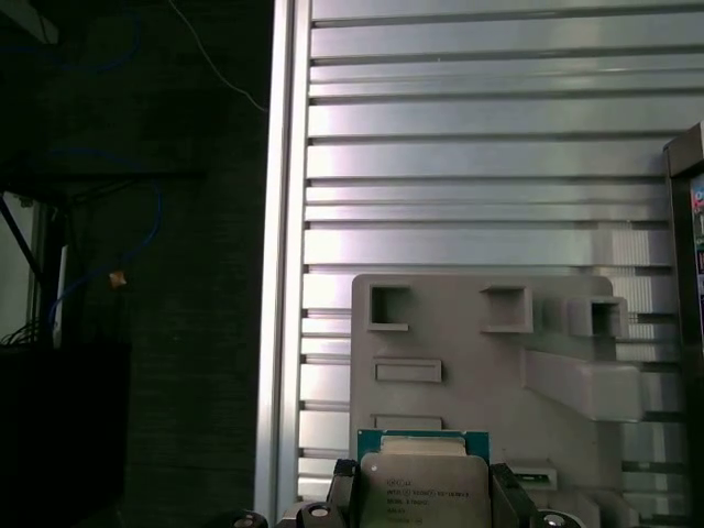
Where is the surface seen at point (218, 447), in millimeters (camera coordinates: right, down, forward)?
(-405, 532, 1306)

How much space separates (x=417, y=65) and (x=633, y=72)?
0.19m

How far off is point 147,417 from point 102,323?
0.32 meters

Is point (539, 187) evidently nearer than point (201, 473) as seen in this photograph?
Yes

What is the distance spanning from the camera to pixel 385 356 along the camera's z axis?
0.37 metres

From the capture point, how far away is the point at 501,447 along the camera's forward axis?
1.205 feet

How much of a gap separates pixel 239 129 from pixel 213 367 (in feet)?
2.46

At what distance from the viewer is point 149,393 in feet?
4.36

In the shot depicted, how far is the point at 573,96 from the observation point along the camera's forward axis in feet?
1.27

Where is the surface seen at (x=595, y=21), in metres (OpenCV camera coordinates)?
(0.221, -0.227, 0.391)

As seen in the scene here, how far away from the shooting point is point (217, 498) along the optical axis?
1295mm

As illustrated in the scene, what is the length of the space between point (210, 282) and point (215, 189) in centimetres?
29.0

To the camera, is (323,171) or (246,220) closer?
(323,171)

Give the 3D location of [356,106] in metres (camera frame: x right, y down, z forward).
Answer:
(0.004, -0.151, 0.400)

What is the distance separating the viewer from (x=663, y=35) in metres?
0.39

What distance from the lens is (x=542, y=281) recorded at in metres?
0.38

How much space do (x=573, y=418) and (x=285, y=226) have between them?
0.30 m

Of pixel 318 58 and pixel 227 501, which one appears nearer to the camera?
pixel 318 58

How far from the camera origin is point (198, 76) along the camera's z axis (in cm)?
139.9

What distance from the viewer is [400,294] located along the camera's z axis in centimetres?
37.7

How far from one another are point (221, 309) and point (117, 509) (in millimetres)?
682
